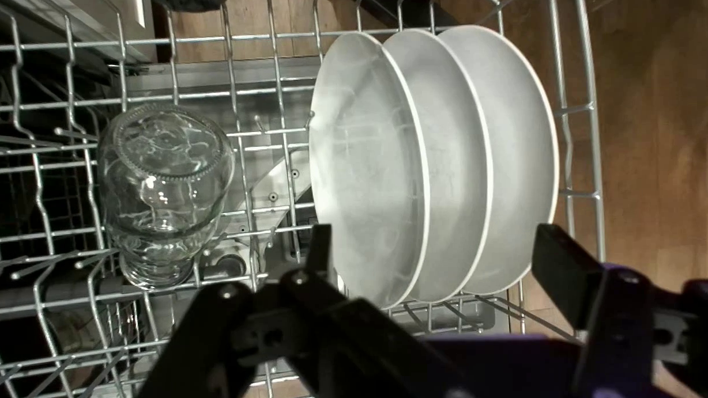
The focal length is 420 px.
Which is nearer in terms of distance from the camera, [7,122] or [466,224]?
[466,224]

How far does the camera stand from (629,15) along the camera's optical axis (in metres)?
1.05

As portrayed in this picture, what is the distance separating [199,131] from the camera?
0.875 feet

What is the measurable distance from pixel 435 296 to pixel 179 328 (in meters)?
0.22

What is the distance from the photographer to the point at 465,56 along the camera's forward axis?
0.28 m

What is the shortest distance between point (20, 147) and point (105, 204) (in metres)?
0.18

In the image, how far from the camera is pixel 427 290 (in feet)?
0.98

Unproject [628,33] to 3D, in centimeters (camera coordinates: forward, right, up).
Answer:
(105.9, 69.0, 41.6)

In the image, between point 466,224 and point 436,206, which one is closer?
point 466,224

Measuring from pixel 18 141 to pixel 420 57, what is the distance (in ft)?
1.01

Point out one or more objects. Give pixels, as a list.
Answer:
- light grey wire rack (591,106)
- clear glass vessel (166,196)

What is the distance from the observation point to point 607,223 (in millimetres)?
1084

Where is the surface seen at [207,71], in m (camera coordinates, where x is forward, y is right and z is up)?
(0.740, -0.255, 0.222)

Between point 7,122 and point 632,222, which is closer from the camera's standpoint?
point 7,122

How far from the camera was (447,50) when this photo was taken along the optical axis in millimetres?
250

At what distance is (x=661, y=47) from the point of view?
1.07m

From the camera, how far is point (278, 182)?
1.377ft

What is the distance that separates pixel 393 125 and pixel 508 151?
0.08 m
